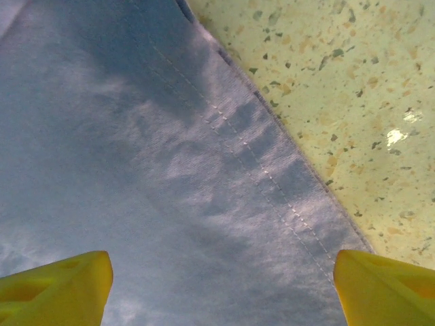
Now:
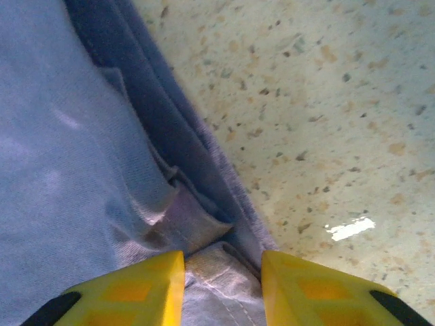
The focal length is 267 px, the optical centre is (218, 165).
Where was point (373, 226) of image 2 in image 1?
out of view
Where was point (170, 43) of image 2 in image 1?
out of view
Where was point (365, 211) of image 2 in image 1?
out of view
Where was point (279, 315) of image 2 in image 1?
on the gripper
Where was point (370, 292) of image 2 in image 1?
on the gripper
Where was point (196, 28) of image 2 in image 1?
out of view
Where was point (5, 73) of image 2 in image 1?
out of view
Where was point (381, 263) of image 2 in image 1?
out of view
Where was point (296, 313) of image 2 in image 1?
on the gripper
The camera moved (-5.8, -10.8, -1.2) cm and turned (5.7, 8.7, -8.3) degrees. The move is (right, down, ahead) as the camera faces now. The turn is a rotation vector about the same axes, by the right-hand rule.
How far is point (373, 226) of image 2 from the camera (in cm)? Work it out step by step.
In image 1: out of view, so can't triangulate
Estimated depth ≈ 8.9 cm
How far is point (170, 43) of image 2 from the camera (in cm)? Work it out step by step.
In image 1: out of view, so can't triangulate
Estimated depth ≈ 8.1 cm
